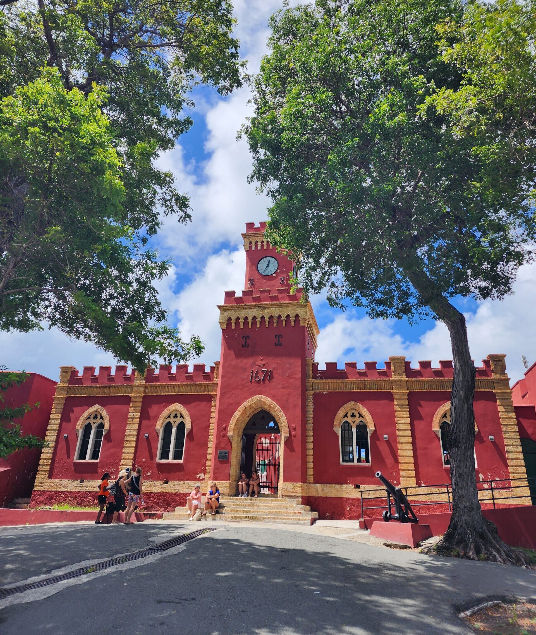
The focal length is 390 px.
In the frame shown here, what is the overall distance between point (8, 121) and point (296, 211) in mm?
6932

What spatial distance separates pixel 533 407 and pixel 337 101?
15583 millimetres

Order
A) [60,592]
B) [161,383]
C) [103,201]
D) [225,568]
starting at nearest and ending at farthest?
[60,592], [225,568], [103,201], [161,383]

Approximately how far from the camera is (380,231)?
10.7 meters

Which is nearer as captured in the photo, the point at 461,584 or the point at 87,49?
the point at 461,584

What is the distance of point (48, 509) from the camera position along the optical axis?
658 inches

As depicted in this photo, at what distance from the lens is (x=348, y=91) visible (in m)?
10.7

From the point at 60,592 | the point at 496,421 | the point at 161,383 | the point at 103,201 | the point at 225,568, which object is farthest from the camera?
the point at 161,383

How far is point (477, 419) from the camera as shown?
16.7 m

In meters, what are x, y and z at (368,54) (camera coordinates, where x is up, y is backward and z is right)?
(6.87, -10.19, 2.62)

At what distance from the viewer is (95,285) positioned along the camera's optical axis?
9344mm

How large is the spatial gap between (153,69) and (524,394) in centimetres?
2191

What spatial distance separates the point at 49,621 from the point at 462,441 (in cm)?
938

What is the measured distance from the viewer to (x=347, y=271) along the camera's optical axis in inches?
479

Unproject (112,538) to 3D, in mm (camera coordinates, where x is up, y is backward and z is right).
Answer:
(-4548, -8023, -3193)

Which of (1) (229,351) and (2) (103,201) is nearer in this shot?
(2) (103,201)

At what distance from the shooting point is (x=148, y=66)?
1145 cm

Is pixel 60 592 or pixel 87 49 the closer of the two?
pixel 60 592

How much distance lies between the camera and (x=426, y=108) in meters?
9.55

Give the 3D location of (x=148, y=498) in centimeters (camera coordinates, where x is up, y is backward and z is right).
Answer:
(-814, -1761, -538)

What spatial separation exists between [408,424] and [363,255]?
8.94 meters

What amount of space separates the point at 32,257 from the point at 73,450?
46.6 ft

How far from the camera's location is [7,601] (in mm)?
4191
